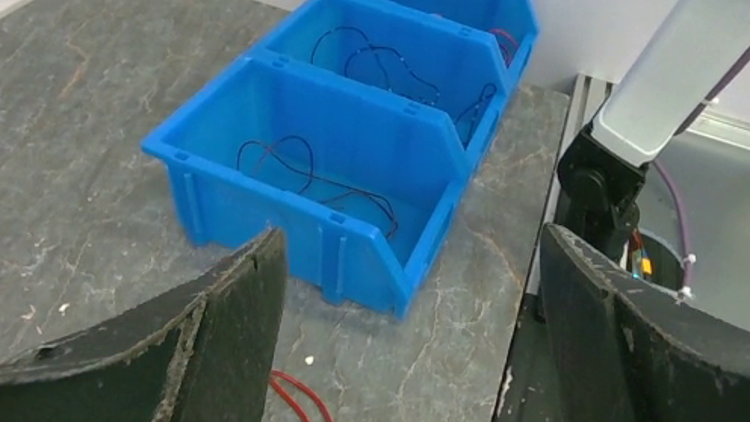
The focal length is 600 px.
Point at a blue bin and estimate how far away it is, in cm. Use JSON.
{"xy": [275, 123], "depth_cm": 58.7}
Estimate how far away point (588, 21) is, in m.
0.763
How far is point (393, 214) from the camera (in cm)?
58.3
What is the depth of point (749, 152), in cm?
74.2
